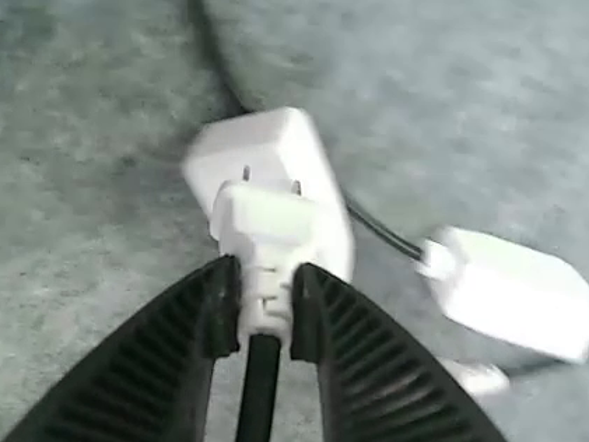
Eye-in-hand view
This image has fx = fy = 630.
<question>distance from camera to the spot at <444, 216>? No need to be exact.</question>
<answer>Estimated at 8 inches.</answer>
<question>What distance separates the boxy white plastic outlet socket located at <258, 154> from the camera? No need to be exact.</question>
<answer>Approximately 6 inches.</answer>
<question>Relative to the camera, is the small white two-prong plug located at <266, 224> nearer than the spot at <381, 186>?</question>
<answer>yes</answer>
<question>Of the two, the spot at <76, 176> and the spot at <414, 365>, which one is farther back?</question>
<answer>I think the spot at <76, 176>.</answer>
